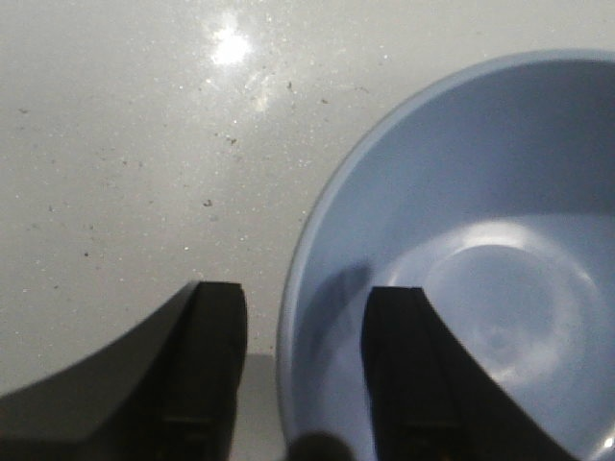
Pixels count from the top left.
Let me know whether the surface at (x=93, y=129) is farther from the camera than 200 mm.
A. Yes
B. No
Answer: B
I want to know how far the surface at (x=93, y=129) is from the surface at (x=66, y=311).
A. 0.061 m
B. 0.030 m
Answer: A
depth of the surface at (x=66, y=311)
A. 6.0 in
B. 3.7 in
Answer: A
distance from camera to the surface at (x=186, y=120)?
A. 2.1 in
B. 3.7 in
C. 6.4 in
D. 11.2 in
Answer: C
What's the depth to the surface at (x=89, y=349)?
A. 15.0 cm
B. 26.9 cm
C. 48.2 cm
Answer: A
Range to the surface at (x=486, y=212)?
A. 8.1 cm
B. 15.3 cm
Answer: B
